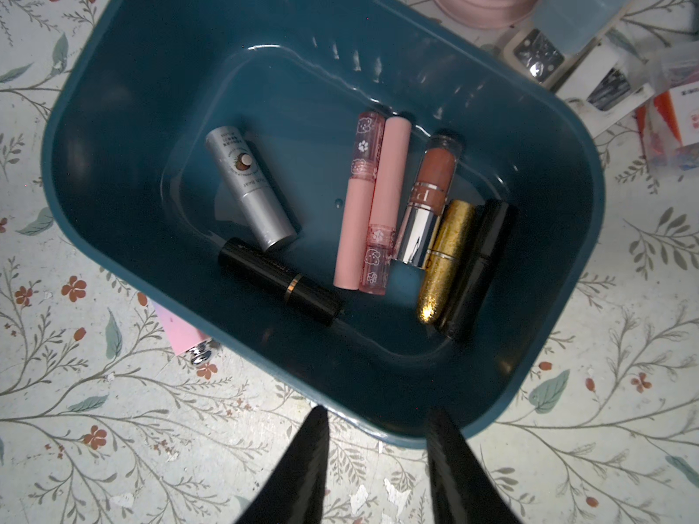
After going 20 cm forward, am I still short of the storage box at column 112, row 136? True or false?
False
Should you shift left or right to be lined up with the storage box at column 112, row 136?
Should be left.
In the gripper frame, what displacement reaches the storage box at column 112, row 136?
Shift 14.8 cm to the left, 7.1 cm up and 10.5 cm forward.
